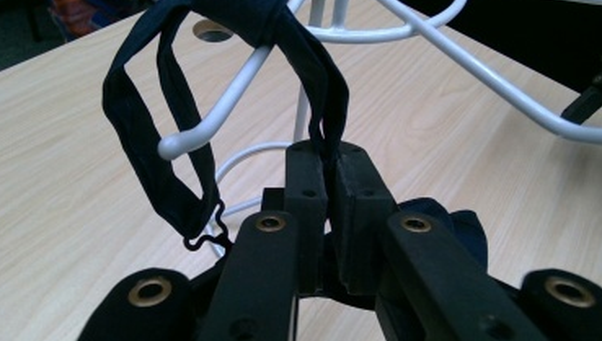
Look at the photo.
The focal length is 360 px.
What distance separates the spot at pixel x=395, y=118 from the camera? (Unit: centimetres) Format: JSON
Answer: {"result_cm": 37.3}
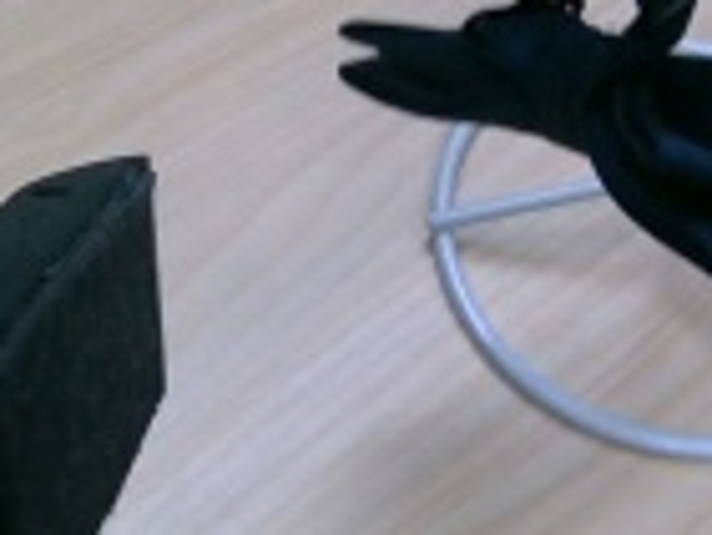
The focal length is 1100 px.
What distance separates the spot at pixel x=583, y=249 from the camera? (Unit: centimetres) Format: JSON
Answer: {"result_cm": 29.8}
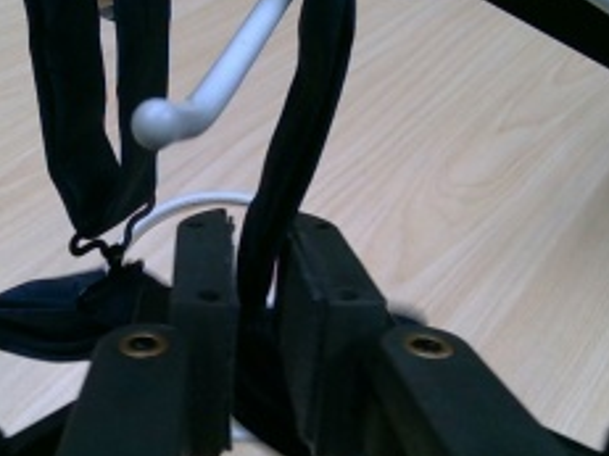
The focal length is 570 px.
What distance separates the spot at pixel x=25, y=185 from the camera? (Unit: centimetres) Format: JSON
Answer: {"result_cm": 29.2}
